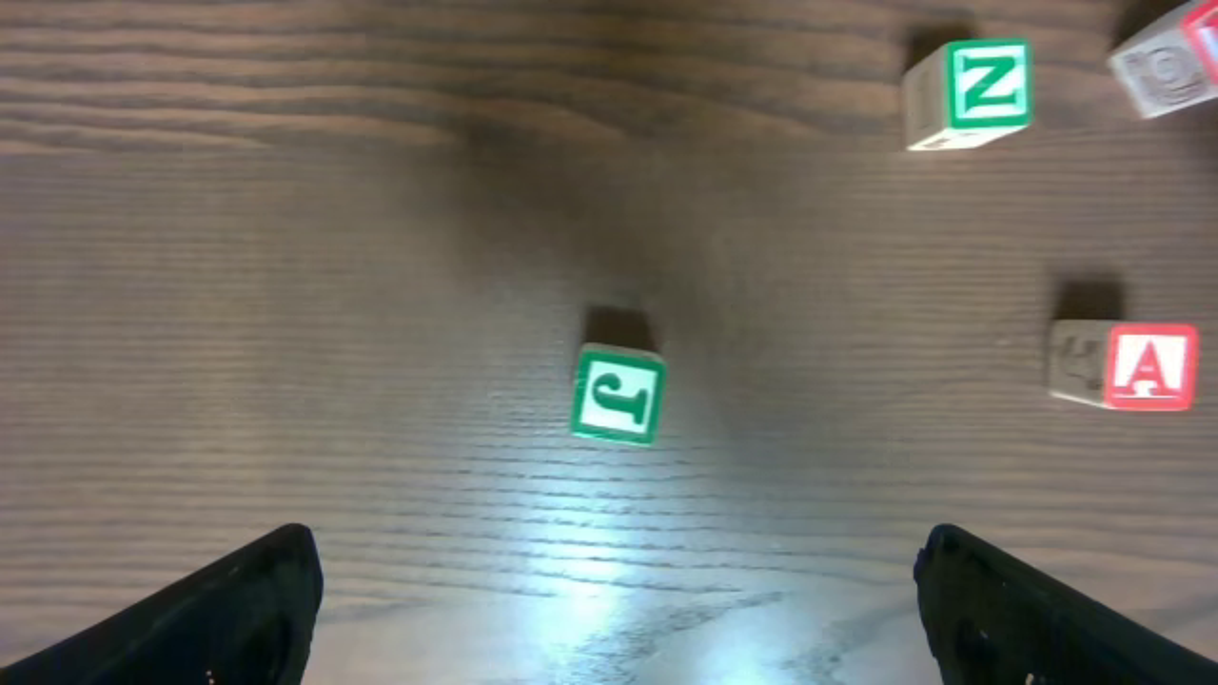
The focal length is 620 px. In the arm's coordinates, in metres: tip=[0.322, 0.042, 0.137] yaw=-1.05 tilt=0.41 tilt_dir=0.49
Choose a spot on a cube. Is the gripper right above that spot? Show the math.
Cube: pixel (965, 88)
Spot straight below the gripper: (607, 425)
Error right in the picture ~ 0.119 m
Error up in the picture ~ 0.114 m
Picture right, in the arm's axes = (cos(yaw), sin(yaw)) = (cos(-1.05), sin(-1.05)) = (0.498, -0.867)
Picture up, in the arm's axes = (-sin(yaw), cos(yaw)) = (0.867, 0.498)
Move = error right * picture right + error up * picture up = 0.119 * (0.498, -0.867) + 0.114 * (0.867, 0.498) = (0.158, -0.046) m
Goal = tip + move = (0.322, 0.042) + (0.158, -0.046) = (0.480, -0.004) m
Distance to move = sqrt(0.158**2 + (-0.046)**2) = 0.165 m
Lined up (within 0.02 m)? 0.165 >= 0.02, so no
